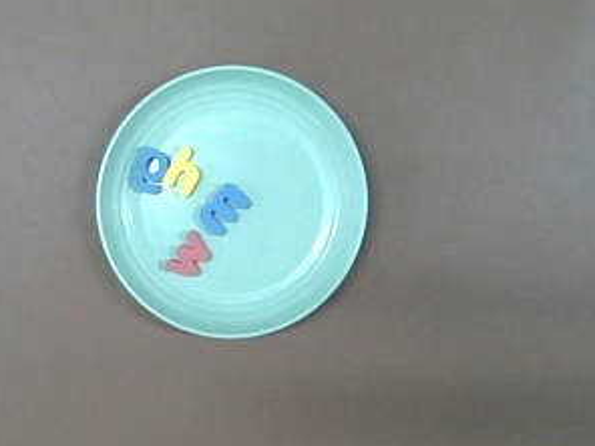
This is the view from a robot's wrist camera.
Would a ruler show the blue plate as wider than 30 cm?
no
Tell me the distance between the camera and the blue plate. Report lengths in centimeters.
around 59.1 cm
